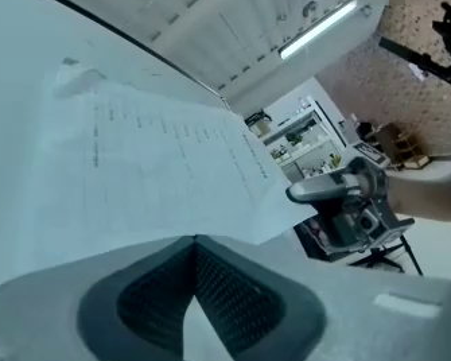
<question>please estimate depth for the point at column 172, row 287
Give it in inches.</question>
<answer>3.6in</answer>
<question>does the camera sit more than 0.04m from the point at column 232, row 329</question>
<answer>Yep</answer>
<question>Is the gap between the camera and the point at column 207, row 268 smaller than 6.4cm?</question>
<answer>Nope</answer>
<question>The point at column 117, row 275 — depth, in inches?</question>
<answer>2.6in</answer>
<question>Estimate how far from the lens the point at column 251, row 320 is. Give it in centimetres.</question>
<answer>7.6cm</answer>
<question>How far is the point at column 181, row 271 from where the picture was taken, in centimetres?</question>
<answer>9.6cm</answer>
